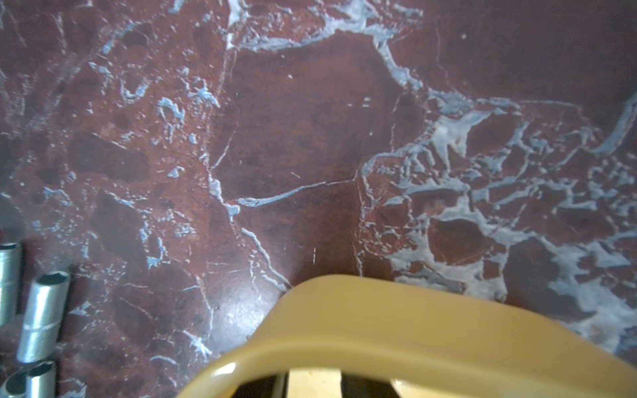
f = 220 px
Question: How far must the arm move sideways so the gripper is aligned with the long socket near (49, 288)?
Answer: It comes to 14.7 cm left.

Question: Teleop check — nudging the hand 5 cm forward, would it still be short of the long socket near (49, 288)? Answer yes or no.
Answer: no

